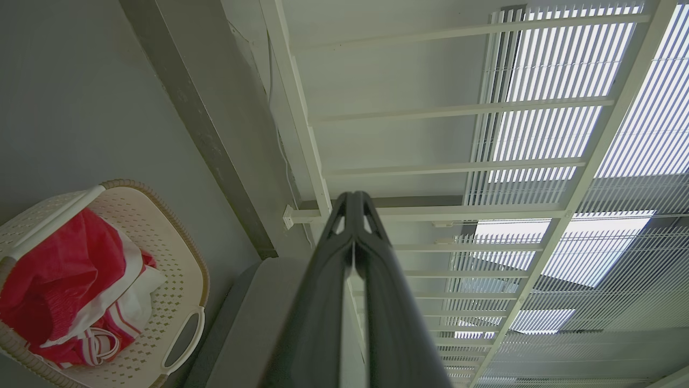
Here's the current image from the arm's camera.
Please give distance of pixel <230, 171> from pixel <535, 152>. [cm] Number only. 103.8
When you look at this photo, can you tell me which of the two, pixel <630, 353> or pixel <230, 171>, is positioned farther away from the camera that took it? pixel <630, 353>
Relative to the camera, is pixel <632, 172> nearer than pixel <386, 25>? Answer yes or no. No
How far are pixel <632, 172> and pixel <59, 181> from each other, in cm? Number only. 170.2
